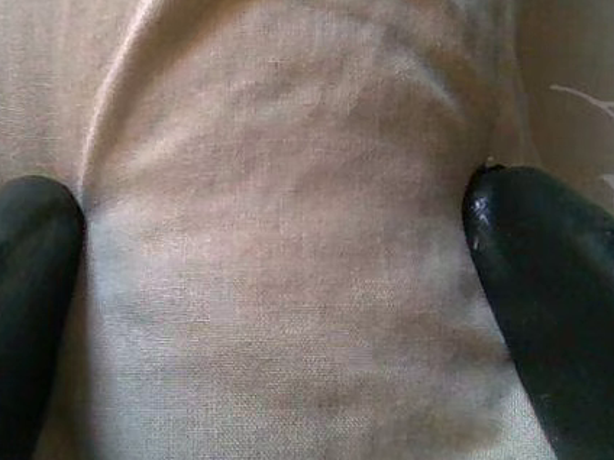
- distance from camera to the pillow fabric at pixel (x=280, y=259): 8 centimetres.
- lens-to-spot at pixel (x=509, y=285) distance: 9 centimetres.
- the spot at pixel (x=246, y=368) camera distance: 8 centimetres.
